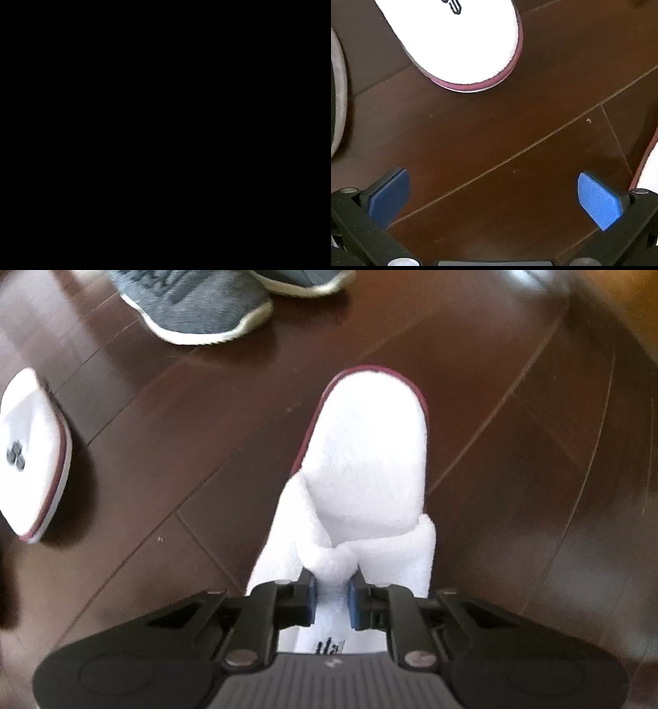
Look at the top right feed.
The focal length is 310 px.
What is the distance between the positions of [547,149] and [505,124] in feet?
0.167

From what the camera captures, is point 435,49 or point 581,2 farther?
point 581,2

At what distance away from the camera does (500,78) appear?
0.266 meters

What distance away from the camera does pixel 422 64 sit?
252 mm

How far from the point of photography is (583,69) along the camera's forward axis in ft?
1.042

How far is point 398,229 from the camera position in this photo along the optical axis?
10.84 inches

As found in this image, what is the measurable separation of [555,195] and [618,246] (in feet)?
0.815

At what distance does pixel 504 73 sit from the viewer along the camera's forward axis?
26.4 centimetres

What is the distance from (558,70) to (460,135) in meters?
0.122

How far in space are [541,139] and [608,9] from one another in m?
0.175

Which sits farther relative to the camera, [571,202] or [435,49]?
[571,202]

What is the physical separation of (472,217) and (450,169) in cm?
5.3

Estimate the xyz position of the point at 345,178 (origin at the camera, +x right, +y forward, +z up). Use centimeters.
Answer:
(-14.0, 26.4, -4.5)

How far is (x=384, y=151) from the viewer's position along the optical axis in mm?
273

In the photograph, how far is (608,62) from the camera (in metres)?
0.325

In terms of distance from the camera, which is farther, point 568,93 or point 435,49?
point 568,93

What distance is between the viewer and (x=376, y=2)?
0.874 ft

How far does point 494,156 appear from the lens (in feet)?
0.973

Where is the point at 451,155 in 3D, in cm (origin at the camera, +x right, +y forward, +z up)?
(-4.1, 28.7, -2.2)

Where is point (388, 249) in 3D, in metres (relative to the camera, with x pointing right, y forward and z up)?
(-0.026, 0.069, -0.029)

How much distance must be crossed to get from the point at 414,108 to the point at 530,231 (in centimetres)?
17.0
